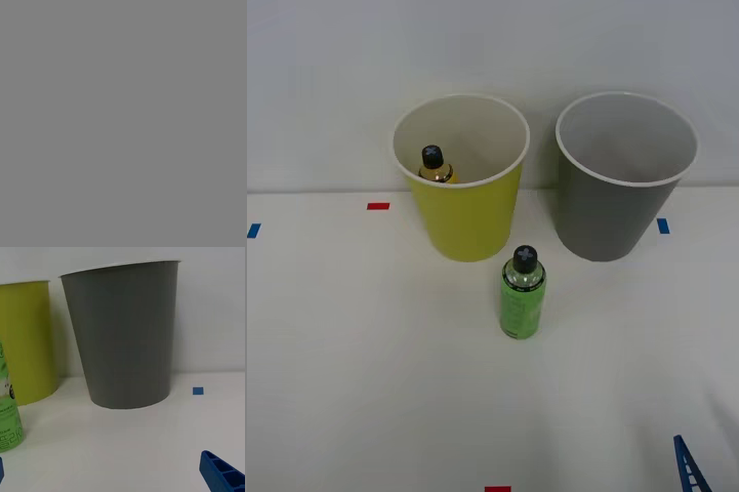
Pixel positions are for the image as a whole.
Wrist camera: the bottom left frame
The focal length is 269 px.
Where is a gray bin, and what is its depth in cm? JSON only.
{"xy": [125, 336], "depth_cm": 41.2}
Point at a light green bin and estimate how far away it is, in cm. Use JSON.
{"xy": [20, 340], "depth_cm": 49.5}
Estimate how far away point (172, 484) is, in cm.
28.1
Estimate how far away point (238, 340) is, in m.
0.55
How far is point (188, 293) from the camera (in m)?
0.54
